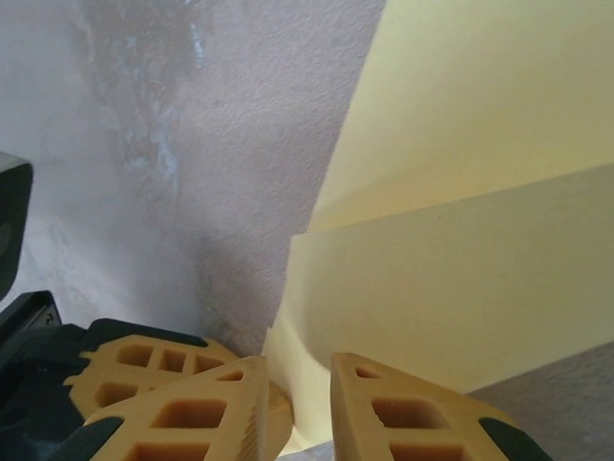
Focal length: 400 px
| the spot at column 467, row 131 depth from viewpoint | 7 cm |
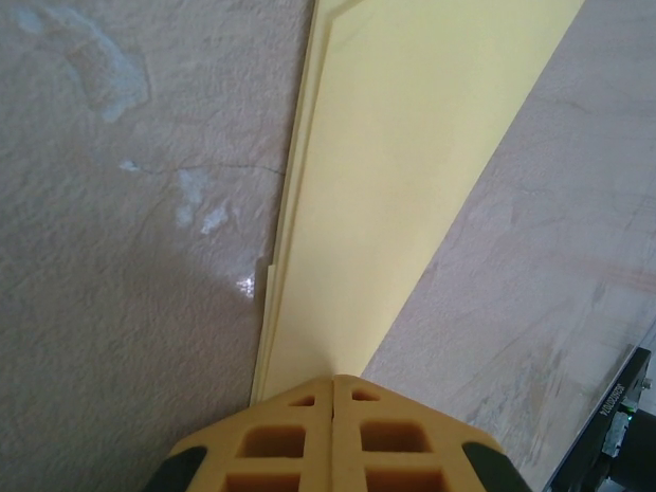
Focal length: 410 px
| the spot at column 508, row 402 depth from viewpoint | 18 cm |
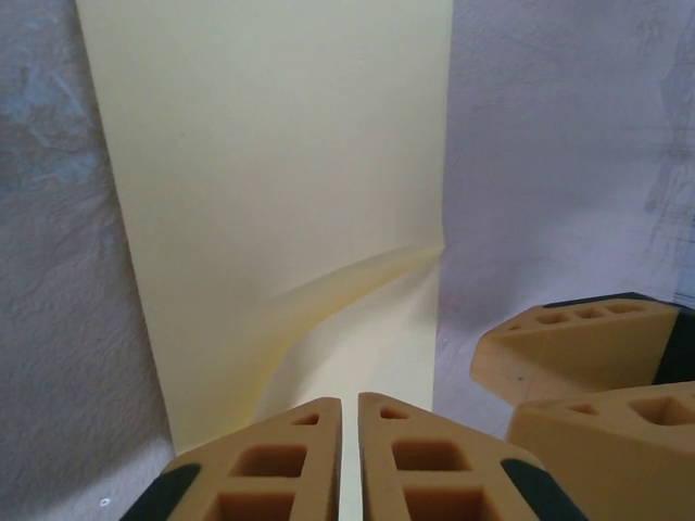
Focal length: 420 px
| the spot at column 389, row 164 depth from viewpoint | 12 cm |
